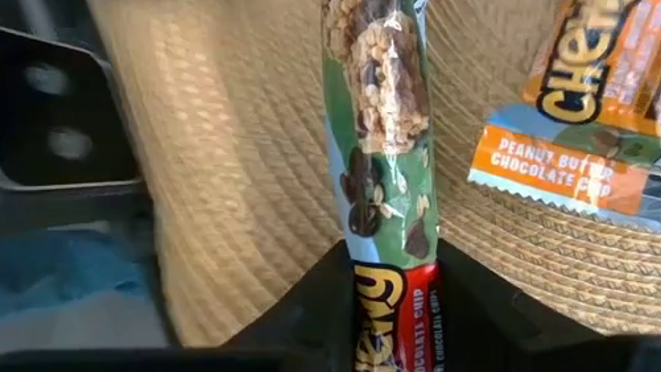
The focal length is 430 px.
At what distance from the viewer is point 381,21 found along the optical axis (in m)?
0.076

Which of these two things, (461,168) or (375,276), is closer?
(375,276)

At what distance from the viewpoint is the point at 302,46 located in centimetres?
12.5

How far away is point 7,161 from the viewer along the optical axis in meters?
0.103

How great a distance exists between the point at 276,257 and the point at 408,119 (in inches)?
2.60

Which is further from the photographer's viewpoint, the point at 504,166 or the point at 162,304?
the point at 162,304

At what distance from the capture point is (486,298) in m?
0.070

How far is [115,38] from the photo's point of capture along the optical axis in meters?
0.139

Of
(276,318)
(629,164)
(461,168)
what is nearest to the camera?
(276,318)

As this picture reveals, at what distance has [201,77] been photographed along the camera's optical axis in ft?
0.440

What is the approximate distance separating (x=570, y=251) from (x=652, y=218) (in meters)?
0.021

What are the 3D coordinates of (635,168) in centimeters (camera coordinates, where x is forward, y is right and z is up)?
(9.0, 6.7, 0.4)

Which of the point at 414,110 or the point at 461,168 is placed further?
the point at 461,168

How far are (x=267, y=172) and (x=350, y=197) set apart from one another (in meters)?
0.050

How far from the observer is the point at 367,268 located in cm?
8.2

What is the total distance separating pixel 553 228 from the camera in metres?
0.107

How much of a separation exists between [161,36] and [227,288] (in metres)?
0.082

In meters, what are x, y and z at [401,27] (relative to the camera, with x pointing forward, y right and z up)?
(0.077, 0.013, 0.029)

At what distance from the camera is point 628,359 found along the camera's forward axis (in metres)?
0.036

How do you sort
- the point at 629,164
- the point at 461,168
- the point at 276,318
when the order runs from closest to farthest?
the point at 276,318
the point at 629,164
the point at 461,168

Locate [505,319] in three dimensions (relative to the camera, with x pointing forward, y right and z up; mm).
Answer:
(63, 26, -20)

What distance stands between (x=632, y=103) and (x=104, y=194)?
0.135 metres
